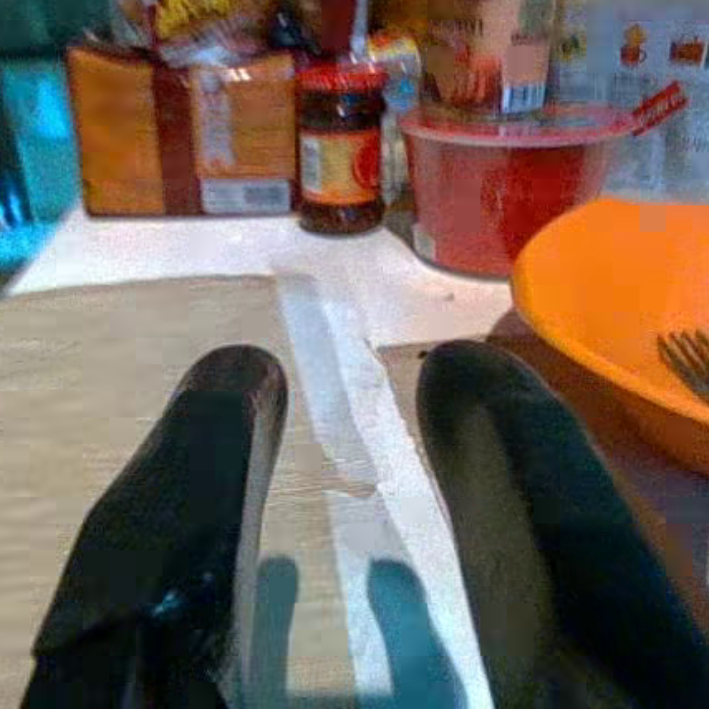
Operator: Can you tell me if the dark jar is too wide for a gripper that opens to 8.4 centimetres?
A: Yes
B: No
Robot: B
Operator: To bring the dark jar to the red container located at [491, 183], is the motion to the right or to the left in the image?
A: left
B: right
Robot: B
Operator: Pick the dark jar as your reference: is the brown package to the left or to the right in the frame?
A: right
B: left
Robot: B
